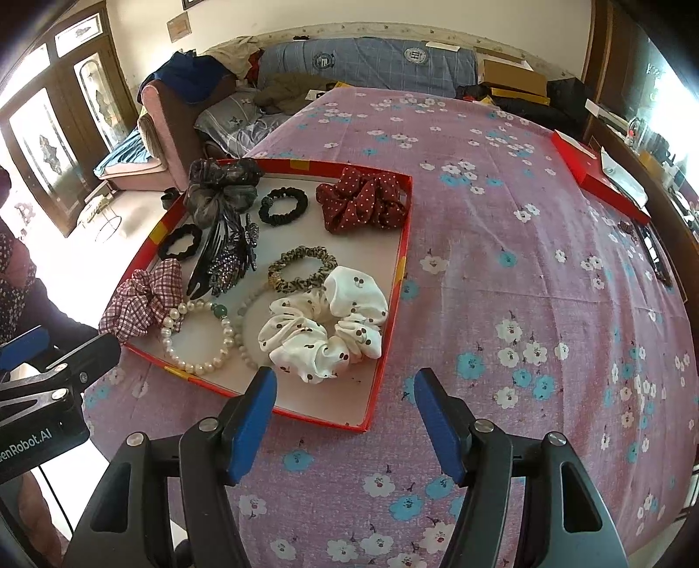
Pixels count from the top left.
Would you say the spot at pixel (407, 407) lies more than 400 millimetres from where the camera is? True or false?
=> False.
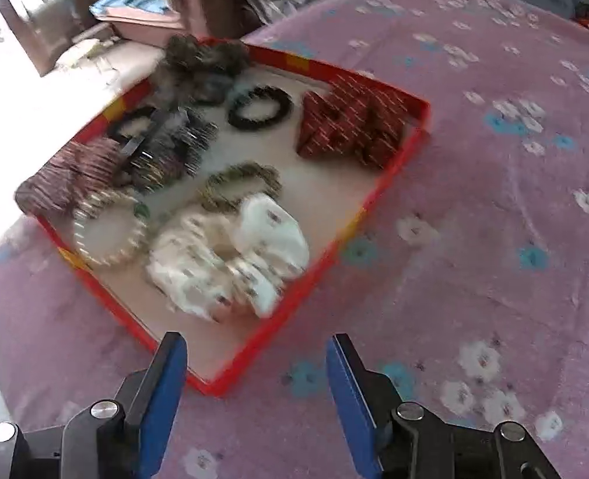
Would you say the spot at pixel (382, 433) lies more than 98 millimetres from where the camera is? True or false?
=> False.
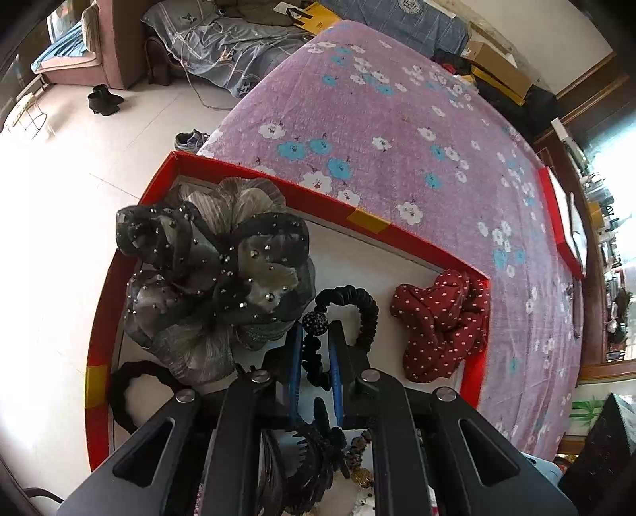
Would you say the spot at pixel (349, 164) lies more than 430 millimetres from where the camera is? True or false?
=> False.
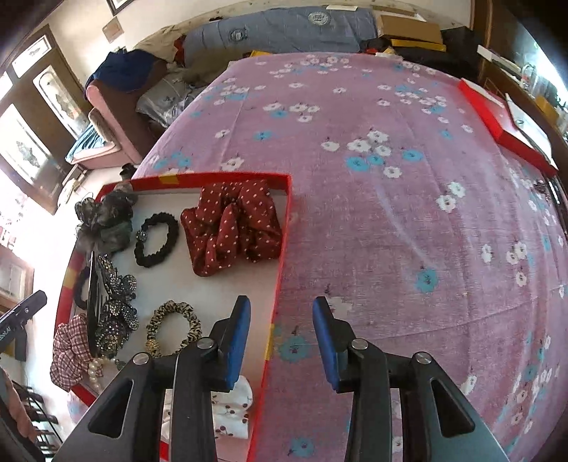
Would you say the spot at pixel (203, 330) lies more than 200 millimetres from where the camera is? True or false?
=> False.
